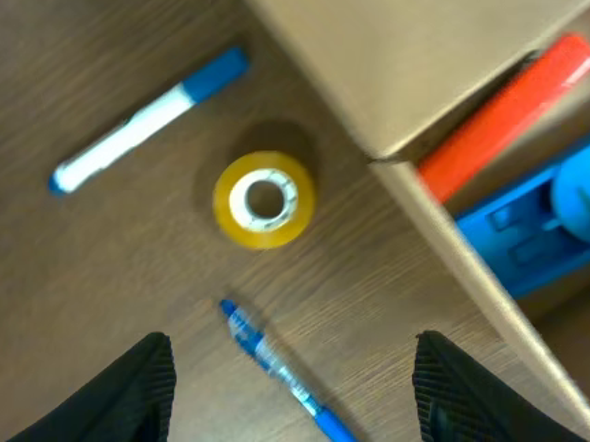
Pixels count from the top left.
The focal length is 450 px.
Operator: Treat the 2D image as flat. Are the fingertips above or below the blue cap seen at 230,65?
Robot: below
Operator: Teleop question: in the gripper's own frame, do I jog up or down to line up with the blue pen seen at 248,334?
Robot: down
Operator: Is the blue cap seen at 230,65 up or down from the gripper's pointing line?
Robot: up
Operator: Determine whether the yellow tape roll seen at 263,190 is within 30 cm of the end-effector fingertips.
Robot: yes
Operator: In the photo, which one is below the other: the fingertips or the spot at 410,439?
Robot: the spot at 410,439
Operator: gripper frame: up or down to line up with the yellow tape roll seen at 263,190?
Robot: down
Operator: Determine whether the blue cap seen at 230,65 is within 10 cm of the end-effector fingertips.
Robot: no
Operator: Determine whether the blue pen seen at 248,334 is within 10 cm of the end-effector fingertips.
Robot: no
